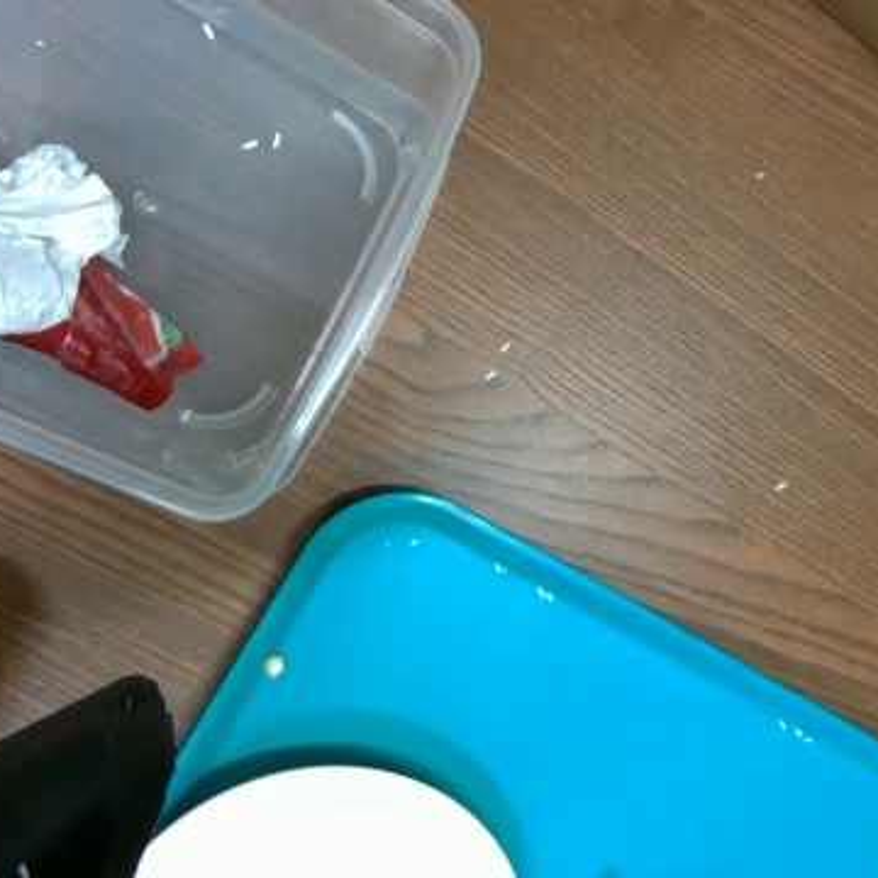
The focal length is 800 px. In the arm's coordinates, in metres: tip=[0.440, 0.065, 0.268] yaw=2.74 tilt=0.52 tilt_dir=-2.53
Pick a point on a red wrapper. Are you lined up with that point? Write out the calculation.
Red wrapper: at (118, 345)
Going straight down, the gripper lands at: (374, 505)
Offset right in the picture ≈ -0.097 m
Offset up in the picture ≈ 0.065 m
Picture right, in the arm's axes = (cos(yaw), sin(yaw)) = (cos(2.74), sin(2.74)) = (-0.920, 0.391)
Picture up, in the arm's axes = (-sin(yaw), cos(yaw)) = (-0.391, -0.920)
Move = offset right × picture right + offset up × picture up = -0.097 × (-0.920, 0.391) + 0.065 × (-0.391, -0.920) = (0.064, -0.098) m
Goal = tip + move = (0.440, 0.065) + (0.064, -0.098) = (0.504, -0.033) m
Distance to move = √(0.064² + (-0.098)²) = 0.117 m
Lined up (within 0.02 m)? 0.117 ≥ 0.02, so no
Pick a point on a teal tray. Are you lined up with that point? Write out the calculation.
Teal tray: at (481, 679)
Going straight down, the gripper lands at: (374, 505)
Offset right in the picture ≈ 0.049 m
Offset up in the picture ≈ -0.083 m
Picture right, in the arm's axes = (cos(yaw), sin(yaw)) = (cos(2.74), sin(2.74)) = (-0.920, 0.391)
Picture up, in the arm's axes = (-sin(yaw), cos(yaw)) = (-0.391, -0.920)
Move = offset right × picture right + offset up × picture up = 0.049 × (-0.920, 0.391) + (-0.083) × (-0.391, -0.920) = (-0.013, 0.096) m
Goal = tip + move = (0.440, 0.065) + (-0.013, 0.096) = (0.427, 0.161) m
Distance to move = √((-0.013)² + 0.096²) = 0.097 m
Lined up (within 0.02 m)? 0.097 ≥ 0.02, so no
